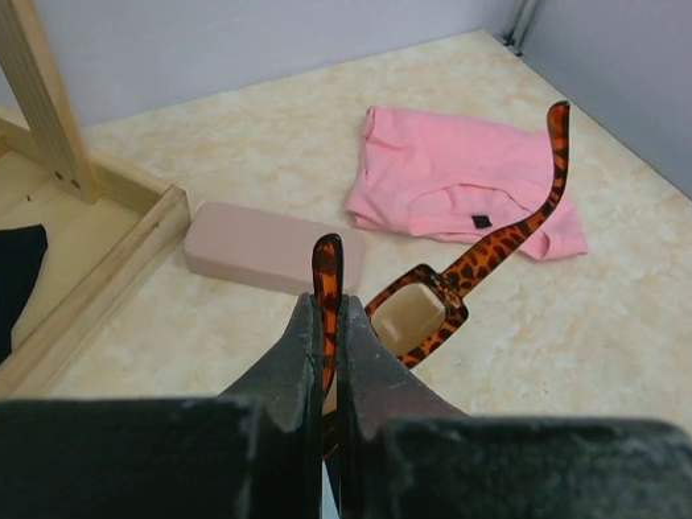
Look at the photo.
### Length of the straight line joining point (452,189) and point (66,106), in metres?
Estimated: 0.38 metres.

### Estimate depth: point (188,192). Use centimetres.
Somewhere near 53 centimetres.

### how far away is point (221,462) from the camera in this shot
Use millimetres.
About 32 millimetres from the camera.

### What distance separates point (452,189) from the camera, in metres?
0.56 metres or so.

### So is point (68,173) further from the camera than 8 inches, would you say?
Yes

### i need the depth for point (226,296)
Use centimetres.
Its depth is about 47 centimetres.

